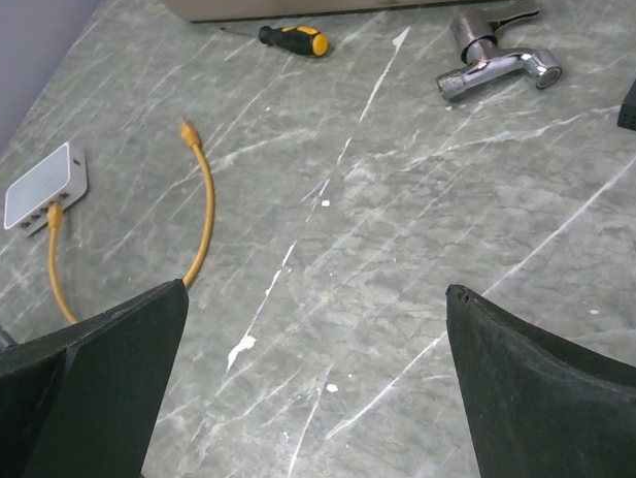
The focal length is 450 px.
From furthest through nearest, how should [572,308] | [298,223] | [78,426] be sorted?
[298,223]
[572,308]
[78,426]

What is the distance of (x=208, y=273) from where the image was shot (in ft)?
1.28

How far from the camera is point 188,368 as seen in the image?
1.203 ft

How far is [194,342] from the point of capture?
1.225 ft

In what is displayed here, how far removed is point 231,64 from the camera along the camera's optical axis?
1.564 ft

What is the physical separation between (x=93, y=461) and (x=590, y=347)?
25.8 centimetres

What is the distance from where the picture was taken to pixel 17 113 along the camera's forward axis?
64.0 centimetres

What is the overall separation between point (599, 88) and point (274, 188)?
25.7 cm

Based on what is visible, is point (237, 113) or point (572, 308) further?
point (237, 113)

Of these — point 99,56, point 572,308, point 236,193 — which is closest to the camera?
point 572,308

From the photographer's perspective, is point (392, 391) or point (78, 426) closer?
point (78, 426)

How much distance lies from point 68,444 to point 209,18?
0.51 meters

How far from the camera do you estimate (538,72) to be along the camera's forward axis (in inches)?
12.03

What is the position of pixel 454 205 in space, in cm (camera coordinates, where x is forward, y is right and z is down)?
(31.6, 9.7, -2.4)

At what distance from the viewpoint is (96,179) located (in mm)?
509

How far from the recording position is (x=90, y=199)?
50.0 centimetres

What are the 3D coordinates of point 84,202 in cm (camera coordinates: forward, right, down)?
(50.4, -26.2, -4.0)

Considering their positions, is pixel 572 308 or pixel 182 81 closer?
pixel 572 308

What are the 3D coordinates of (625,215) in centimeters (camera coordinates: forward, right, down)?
(26.7, 18.9, -1.5)

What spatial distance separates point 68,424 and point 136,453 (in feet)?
0.12

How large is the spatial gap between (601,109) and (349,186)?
0.18 metres

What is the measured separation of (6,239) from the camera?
545 millimetres

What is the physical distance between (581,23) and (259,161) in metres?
0.28
